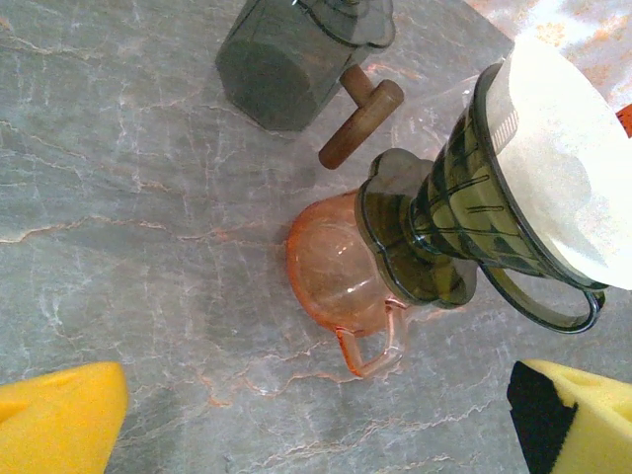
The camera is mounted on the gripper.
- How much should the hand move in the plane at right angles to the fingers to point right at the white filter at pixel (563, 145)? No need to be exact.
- 3 inches to the right / 2 inches up
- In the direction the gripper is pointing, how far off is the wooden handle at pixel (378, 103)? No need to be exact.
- 8 inches
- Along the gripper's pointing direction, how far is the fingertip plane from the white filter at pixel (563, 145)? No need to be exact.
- 2 inches
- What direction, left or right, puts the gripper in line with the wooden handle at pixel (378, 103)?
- right
